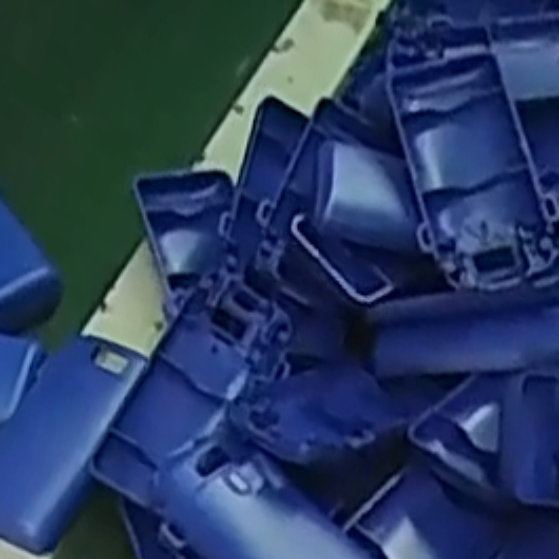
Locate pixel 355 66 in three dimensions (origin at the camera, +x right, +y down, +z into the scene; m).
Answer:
(0.034, -0.095, 0.614)

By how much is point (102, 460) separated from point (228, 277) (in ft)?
0.27

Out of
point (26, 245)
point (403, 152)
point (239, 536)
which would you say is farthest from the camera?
point (26, 245)

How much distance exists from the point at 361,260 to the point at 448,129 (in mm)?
57

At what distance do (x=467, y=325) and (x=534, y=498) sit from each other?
0.232ft

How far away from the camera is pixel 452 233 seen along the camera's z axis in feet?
1.62

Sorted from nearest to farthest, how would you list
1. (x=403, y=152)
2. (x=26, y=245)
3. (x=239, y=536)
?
1. (x=239, y=536)
2. (x=403, y=152)
3. (x=26, y=245)

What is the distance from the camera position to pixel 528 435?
454 millimetres

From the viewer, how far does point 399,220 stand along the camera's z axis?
0.50 m

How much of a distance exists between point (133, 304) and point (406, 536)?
14.4 centimetres

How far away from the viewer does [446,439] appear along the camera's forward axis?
48.2 centimetres

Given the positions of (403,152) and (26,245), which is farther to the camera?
(26,245)

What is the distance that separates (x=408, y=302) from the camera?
1.641 feet

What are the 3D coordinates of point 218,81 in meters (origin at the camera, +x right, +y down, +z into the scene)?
(-0.030, -0.098, 0.678)

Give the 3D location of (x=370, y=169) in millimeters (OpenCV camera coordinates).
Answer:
(33, -40, 506)

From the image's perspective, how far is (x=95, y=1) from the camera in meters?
0.73

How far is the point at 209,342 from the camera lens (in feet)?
1.64

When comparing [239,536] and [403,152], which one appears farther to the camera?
[403,152]

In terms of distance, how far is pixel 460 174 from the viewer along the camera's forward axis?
19.56 inches

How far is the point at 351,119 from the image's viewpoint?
0.54 meters

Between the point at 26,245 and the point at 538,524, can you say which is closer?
the point at 538,524

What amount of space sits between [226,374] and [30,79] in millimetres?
314

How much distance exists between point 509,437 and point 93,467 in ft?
0.47
